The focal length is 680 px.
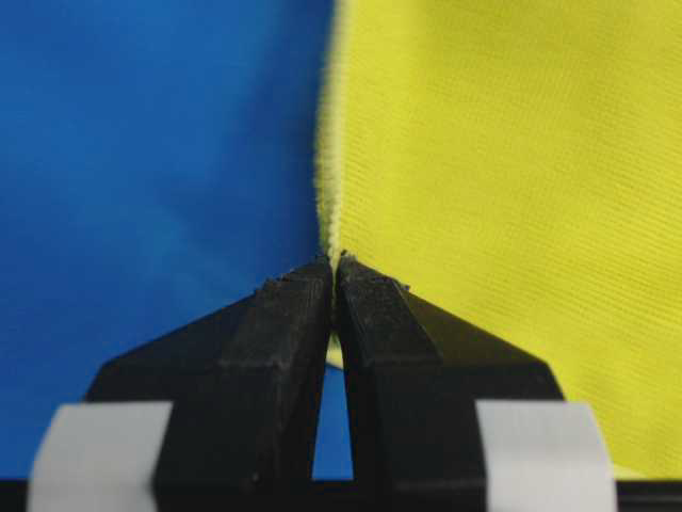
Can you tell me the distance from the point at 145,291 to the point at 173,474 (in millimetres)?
152

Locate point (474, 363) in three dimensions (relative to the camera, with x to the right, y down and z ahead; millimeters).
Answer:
(20, 15, 93)

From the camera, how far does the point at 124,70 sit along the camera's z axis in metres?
0.221

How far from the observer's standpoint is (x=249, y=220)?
0.215 meters

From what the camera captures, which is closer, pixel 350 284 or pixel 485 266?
pixel 350 284

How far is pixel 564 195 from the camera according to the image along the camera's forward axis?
20.4 centimetres

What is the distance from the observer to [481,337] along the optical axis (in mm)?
104

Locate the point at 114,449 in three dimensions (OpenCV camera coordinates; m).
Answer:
(-0.022, 0.021, 0.071)

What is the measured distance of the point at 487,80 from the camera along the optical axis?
0.210m

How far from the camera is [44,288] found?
0.709 ft

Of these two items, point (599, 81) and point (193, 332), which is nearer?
point (193, 332)

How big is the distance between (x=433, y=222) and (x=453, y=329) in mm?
100

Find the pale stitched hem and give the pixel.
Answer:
[327,159]

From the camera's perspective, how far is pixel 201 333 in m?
0.105

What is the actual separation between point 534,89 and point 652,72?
0.037 metres

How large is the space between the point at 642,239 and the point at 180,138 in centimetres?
14.6

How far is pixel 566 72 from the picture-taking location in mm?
209

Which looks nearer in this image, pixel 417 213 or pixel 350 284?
pixel 350 284
